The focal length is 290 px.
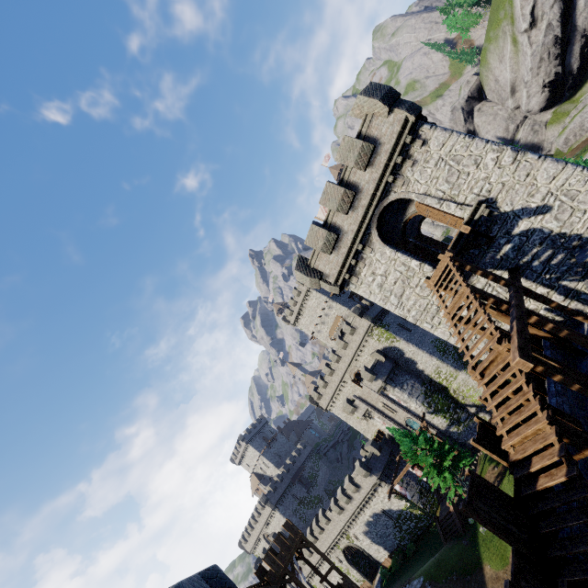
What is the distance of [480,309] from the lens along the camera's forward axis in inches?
405

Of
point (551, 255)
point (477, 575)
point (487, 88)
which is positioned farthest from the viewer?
point (487, 88)

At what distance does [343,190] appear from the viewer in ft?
54.6

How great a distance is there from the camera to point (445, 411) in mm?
41438

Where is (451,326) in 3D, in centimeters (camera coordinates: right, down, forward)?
(623, 129, 1162)

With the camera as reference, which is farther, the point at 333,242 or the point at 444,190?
the point at 333,242

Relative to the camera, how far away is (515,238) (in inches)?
555

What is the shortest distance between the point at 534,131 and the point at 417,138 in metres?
67.8

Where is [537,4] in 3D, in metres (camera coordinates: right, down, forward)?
(39.49, -47.11, 47.78)

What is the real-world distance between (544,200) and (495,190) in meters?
1.98

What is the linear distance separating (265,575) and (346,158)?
38.7 metres

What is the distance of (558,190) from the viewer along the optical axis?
13.0 metres

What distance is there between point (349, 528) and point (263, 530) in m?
31.6

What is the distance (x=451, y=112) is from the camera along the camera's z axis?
6806 centimetres

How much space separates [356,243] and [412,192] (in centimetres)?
405

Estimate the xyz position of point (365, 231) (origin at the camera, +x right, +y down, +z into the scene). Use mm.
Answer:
(4204, -3662, 17359)

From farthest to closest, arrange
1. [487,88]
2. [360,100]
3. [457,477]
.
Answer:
1. [487,88]
2. [457,477]
3. [360,100]

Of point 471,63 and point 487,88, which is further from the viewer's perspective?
point 471,63

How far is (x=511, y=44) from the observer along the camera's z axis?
2098 inches

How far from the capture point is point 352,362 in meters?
49.5

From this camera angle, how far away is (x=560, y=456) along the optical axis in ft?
21.9

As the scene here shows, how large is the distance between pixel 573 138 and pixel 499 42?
75.8 feet
